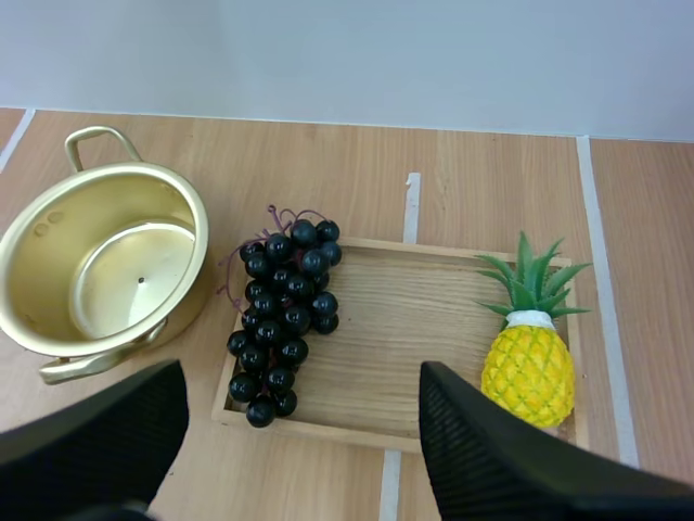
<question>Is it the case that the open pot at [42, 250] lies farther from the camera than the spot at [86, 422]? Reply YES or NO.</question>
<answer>YES</answer>
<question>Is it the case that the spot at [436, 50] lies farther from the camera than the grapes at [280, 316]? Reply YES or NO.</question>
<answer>YES</answer>
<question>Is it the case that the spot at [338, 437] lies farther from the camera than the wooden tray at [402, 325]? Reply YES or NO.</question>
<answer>NO</answer>
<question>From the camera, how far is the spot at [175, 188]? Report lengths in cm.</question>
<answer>34.6cm</answer>
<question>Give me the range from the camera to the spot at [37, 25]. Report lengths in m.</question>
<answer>0.388m</answer>
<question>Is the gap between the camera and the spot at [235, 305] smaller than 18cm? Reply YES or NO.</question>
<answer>NO</answer>
